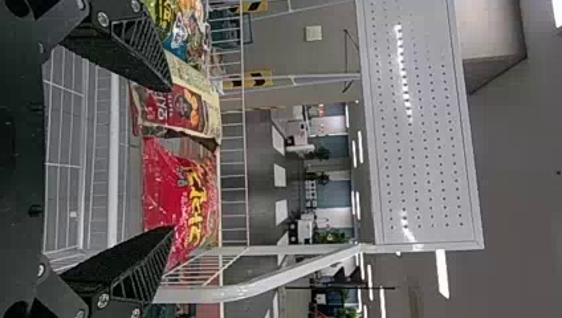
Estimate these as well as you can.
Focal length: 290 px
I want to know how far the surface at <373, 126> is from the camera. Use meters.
0.55
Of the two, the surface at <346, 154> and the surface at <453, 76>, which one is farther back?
surface at <346, 154>
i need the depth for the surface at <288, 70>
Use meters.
2.32
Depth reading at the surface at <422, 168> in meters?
0.53
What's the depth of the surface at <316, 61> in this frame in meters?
2.29
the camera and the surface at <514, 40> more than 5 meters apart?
No
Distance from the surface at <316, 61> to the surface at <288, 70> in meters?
0.23
